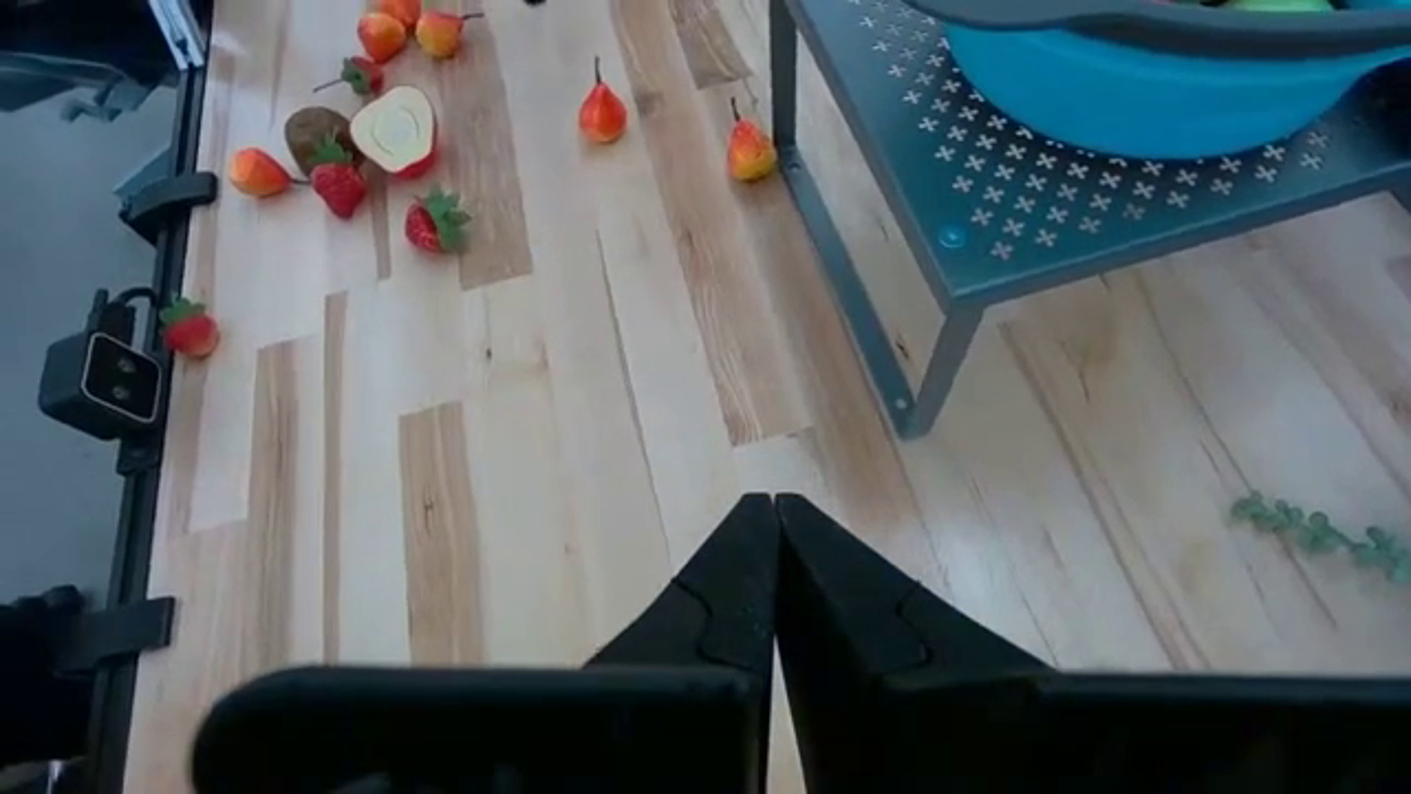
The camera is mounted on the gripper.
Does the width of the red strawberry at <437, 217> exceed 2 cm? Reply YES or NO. YES
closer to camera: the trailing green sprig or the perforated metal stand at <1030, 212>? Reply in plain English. In the depth comparison of the trailing green sprig and the perforated metal stand at <1030, 212>, the closer one is the perforated metal stand.
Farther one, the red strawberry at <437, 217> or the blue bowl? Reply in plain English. Comparing the blue bowl and the red strawberry at <437, 217>, the more distant object is the red strawberry.
